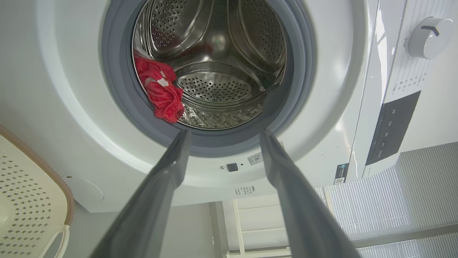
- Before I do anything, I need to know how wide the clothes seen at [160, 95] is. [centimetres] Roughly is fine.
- ~6 centimetres.
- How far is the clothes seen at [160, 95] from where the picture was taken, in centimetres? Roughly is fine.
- ~39 centimetres.
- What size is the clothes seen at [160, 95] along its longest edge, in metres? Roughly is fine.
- ~0.16 metres.
